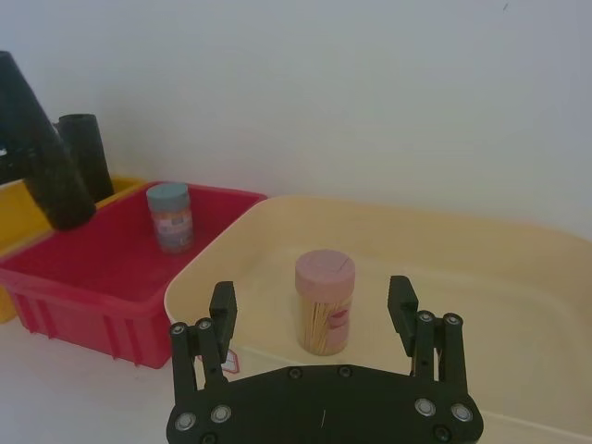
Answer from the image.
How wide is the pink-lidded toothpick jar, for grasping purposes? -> 43 millimeters
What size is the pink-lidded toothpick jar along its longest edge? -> 92 millimeters
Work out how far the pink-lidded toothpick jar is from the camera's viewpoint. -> 289 millimeters
